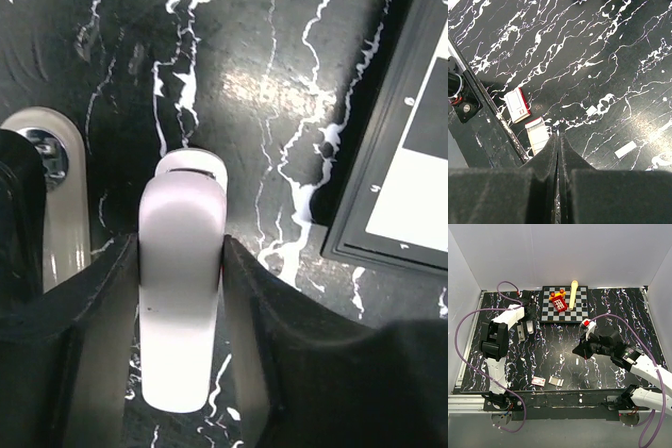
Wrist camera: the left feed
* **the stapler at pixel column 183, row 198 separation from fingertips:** 2.7 centimeters
